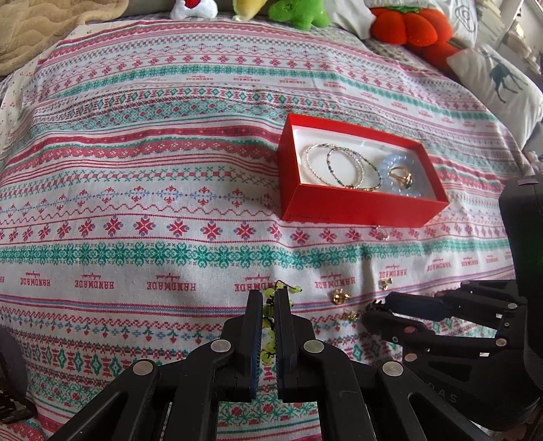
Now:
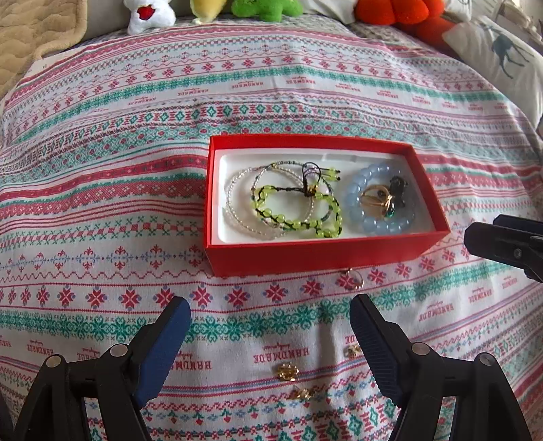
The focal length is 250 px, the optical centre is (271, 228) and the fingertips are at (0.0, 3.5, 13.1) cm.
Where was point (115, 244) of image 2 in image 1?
[199, 185]
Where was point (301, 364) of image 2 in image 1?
[349, 290]
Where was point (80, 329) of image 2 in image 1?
[160, 255]
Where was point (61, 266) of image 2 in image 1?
[139, 199]
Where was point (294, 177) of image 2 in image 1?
[345, 153]
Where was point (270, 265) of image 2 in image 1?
[331, 211]
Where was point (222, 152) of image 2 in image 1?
[295, 127]
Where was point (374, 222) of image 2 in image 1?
[399, 190]
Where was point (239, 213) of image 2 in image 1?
[312, 170]
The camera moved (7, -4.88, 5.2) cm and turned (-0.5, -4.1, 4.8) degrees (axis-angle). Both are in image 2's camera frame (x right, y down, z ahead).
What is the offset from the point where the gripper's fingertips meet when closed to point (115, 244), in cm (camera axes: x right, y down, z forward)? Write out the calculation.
Same point in image 1: (199, 185)
Lens distortion: too large to triangulate
Estimated depth ≈ 17.1 cm
Right of the camera ≈ -12.5 cm
Down from the camera ≈ 1.3 cm
From the fingertips = (right, down, depth) - fingertips = (-12.5, 1.3, 17.1) - (0.0, 3.5, 13.1) = (-12.5, -2.2, 4.0) cm
Would the fingertips close on that exact spot? no
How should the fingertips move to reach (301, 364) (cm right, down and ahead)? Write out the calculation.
Same point in image 1: (349, 290)
Lens distortion: too large to triangulate
Estimated depth ≈ 15.8 cm
Right of the camera ≈ 2.1 cm
Down from the camera ≈ 9.7 cm
From the fingertips = (right, down, depth) - fingertips = (2.1, 9.7, 15.8) - (0.0, 3.5, 13.1) = (2.1, 6.2, 2.7) cm
Would the fingertips close on that exact spot? no
